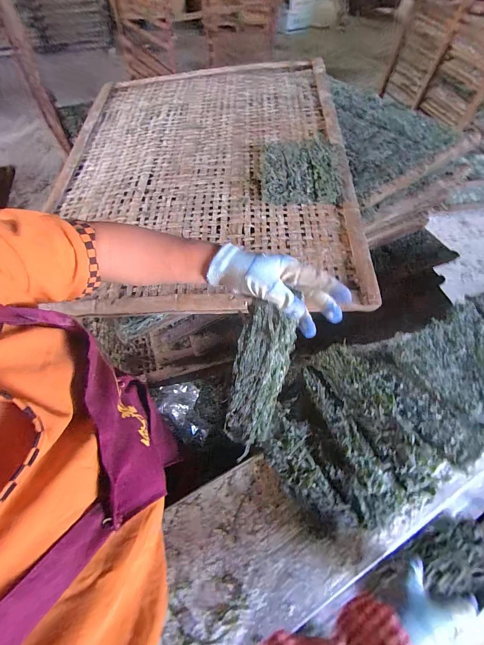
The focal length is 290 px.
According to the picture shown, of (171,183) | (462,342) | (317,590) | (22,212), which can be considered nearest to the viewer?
(22,212)

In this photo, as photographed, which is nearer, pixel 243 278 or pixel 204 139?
pixel 243 278

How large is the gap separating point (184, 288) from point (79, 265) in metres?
0.251

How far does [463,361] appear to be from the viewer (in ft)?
2.015

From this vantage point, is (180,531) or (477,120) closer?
(180,531)

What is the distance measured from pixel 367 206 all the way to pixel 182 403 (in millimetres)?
1124

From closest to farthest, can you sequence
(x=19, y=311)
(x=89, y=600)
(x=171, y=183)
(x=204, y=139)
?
(x=89, y=600) < (x=19, y=311) < (x=171, y=183) < (x=204, y=139)

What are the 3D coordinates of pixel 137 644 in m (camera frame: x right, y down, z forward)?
(-0.075, 0.227, 0.208)

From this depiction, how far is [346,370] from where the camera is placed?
507 mm

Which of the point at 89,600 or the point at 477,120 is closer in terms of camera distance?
the point at 89,600

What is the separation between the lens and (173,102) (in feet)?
3.004

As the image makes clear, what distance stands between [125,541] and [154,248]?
0.307m

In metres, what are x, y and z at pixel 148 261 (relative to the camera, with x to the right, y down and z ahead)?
(-0.125, -0.082, 0.375)

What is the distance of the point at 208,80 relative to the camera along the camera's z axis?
0.977m

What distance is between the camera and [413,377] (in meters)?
0.518

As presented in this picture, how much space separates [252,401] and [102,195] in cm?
67.8

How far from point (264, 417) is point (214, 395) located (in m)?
1.104

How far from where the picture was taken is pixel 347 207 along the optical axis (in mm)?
625

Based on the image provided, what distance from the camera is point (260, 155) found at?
72.8 centimetres

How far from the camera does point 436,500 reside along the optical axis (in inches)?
20.15

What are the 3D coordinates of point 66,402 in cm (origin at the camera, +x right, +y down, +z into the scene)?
(-15.8, 7.1, 25.4)

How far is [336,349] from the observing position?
1.710ft

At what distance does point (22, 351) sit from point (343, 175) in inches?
27.92
